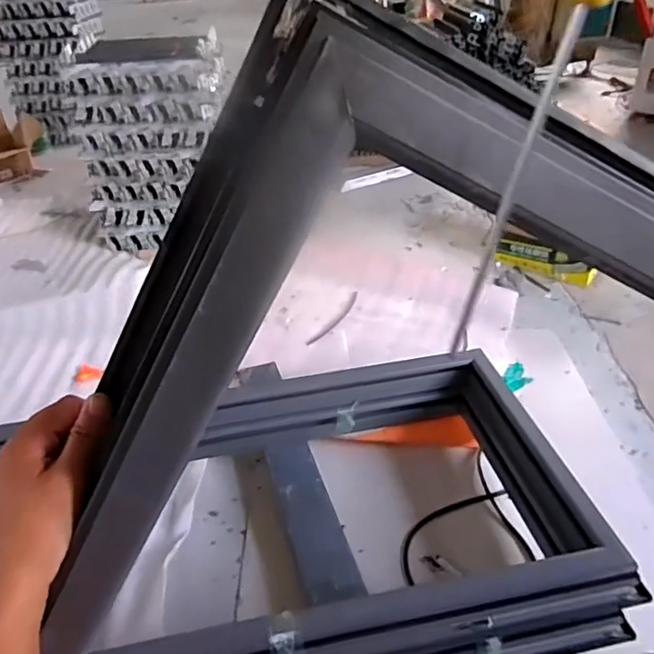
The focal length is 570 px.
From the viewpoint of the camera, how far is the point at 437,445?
4.454ft

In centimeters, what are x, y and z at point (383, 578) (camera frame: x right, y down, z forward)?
(10.0, 46.4, 110.4)

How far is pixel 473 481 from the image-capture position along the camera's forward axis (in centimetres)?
127.9

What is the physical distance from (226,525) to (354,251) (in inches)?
41.89

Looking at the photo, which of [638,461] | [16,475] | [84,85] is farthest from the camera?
[84,85]

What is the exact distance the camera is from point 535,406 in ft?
4.95

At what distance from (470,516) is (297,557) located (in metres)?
0.37

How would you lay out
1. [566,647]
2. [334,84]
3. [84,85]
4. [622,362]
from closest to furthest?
1. [334,84]
2. [566,647]
3. [622,362]
4. [84,85]

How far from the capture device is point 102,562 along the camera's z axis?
33.7cm

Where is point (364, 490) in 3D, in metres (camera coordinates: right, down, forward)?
(0.075, 0.343, 1.248)

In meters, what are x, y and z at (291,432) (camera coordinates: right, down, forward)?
(-0.085, 0.232, 1.300)

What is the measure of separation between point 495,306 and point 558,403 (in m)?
0.37

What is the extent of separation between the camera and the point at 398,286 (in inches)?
78.58

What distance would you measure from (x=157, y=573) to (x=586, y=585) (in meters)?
0.72

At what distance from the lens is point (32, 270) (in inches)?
80.52

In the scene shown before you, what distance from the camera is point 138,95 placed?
6.226ft

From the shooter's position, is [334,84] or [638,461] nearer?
[334,84]

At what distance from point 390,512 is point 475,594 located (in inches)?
12.57

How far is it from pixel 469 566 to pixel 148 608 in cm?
59.2

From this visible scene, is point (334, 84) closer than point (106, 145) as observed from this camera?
Yes

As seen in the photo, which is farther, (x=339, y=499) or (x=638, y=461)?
(x=638, y=461)

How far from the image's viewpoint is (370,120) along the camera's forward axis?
24.8 centimetres

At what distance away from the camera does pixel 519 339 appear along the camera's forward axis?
1.71m
